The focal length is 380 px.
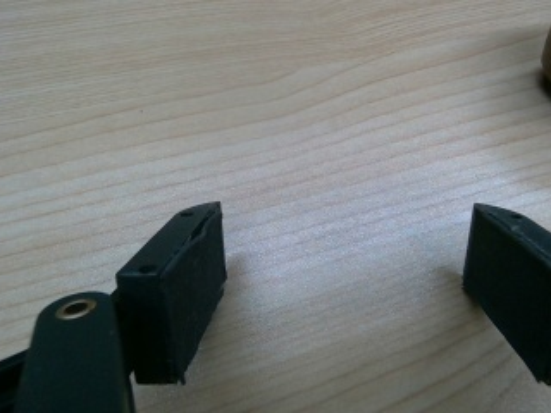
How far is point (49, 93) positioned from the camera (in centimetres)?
15.1

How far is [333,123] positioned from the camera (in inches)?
5.26

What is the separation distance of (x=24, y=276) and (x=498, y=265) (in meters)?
0.124

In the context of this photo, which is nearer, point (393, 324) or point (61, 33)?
point (393, 324)

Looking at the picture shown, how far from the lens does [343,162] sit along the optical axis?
0.125 metres

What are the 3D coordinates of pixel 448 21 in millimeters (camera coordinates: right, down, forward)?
(77, -82, 158)

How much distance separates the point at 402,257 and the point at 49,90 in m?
0.144

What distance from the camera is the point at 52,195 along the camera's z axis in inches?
4.99

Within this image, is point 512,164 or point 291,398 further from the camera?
point 512,164

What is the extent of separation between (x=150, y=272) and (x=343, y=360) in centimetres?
5.6

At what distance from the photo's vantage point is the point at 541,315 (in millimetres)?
59

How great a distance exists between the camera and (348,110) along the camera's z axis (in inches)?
5.36

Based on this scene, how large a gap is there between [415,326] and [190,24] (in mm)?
151

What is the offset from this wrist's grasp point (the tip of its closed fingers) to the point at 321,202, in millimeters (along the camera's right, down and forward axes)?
(-6, -9, 6)

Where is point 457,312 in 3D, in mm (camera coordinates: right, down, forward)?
(50, 29, 97)

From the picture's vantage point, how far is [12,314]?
10.8 centimetres

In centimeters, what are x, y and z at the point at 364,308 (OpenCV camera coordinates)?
(2.4, 2.8, 10.0)

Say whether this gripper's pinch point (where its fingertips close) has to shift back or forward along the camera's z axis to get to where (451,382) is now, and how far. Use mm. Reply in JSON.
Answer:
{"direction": "back", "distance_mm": 23}

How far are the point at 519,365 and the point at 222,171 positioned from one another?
0.335 feet

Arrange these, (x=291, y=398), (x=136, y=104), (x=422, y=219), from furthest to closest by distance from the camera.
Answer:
(x=136, y=104) > (x=422, y=219) > (x=291, y=398)

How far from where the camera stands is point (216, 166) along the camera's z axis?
12.8cm

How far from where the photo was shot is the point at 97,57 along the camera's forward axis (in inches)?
6.26

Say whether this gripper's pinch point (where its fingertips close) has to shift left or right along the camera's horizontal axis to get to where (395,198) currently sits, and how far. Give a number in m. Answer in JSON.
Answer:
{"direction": "right", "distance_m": 0.018}

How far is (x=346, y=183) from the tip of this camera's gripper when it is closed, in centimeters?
1.8

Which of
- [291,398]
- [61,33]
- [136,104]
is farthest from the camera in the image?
[61,33]

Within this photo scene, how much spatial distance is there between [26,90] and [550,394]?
0.197 metres
